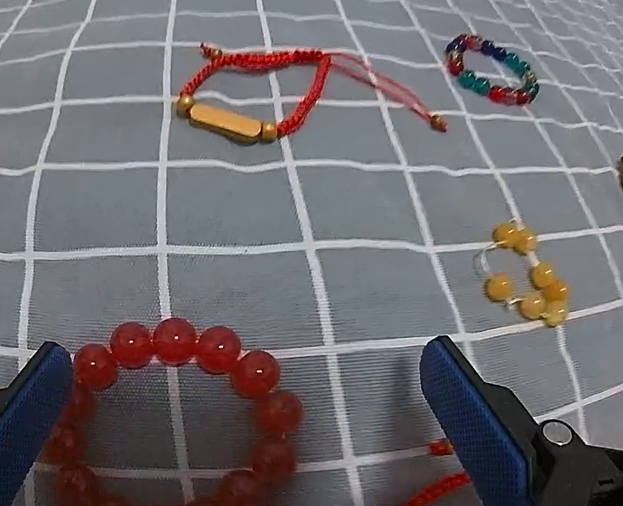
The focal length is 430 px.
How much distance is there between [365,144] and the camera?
0.588 ft

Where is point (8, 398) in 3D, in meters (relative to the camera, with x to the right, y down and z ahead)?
(-0.062, 0.032, 0.071)

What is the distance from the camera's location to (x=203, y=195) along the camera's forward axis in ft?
0.498

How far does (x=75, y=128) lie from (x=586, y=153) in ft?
0.880

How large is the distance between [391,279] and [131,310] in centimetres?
8.9

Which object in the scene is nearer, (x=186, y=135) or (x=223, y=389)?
(x=223, y=389)

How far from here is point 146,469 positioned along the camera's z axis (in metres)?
0.109

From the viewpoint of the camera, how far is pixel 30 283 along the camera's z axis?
0.123 m

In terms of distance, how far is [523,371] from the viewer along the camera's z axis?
0.478ft

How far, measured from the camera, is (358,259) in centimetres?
15.2

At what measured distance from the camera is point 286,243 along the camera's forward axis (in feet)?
0.490

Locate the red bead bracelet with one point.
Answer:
[172, 435]

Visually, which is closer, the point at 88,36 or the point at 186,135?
the point at 186,135

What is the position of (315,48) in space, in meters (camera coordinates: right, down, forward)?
(0.005, -0.105, 0.206)

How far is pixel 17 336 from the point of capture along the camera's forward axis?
4.50 inches

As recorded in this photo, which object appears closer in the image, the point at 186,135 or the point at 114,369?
the point at 114,369

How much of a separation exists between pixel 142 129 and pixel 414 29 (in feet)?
0.588

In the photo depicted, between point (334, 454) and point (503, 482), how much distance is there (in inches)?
2.46
